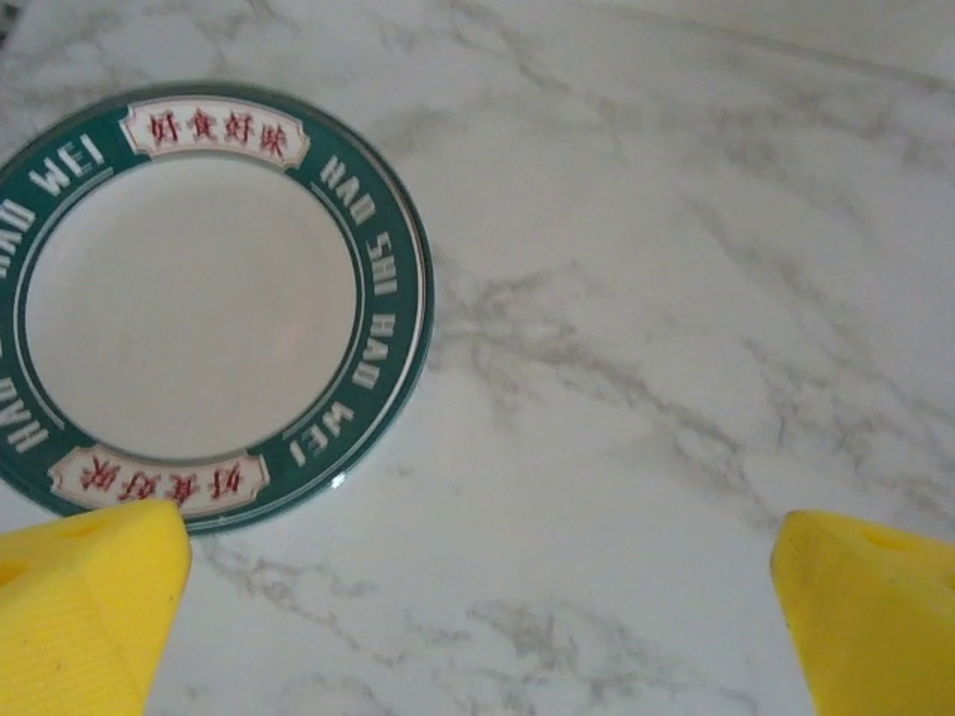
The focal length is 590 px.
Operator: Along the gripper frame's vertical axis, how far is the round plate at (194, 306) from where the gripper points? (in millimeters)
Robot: down by 31
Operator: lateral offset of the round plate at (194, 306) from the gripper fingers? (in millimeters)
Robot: left by 123
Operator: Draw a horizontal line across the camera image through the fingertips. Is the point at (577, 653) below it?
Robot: yes
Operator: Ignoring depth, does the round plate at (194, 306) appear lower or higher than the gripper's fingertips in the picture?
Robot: higher
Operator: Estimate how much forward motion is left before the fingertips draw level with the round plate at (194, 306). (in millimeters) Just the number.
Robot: 155
